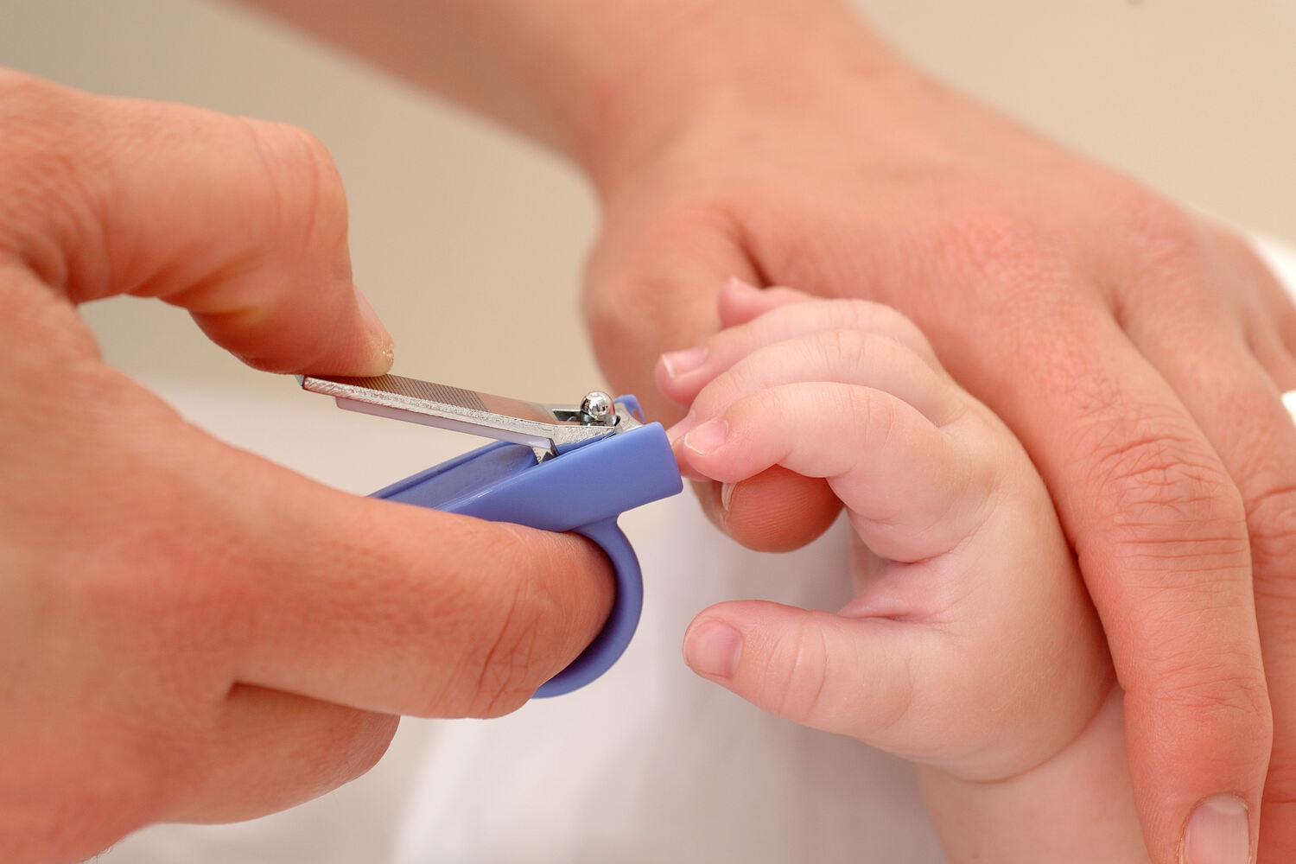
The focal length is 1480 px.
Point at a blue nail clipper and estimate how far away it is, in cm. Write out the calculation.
Pixel: (534, 478)
Endpoints: (301, 378), (638, 561)
Apparent size = √((638 - 301)² + (561 - 378)²) = 383 px
Real size ≈ 4.1 cm
Distance = focal length · real size / apparent size = 1480 · 4.1 / 383 = 15.8 cm
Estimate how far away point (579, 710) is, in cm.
22.7
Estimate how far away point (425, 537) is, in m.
0.138
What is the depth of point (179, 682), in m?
0.128
